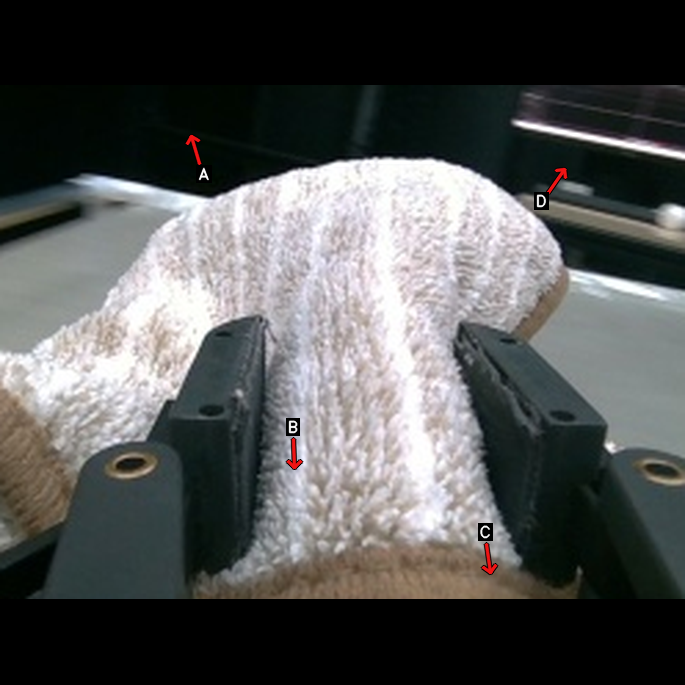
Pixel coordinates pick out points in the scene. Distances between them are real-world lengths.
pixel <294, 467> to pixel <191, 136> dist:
145.3 cm
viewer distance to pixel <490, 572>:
7.8 cm
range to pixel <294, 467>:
9.0 cm
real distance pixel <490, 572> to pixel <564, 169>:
166.6 cm
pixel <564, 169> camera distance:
157.8 cm
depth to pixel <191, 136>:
140.6 cm
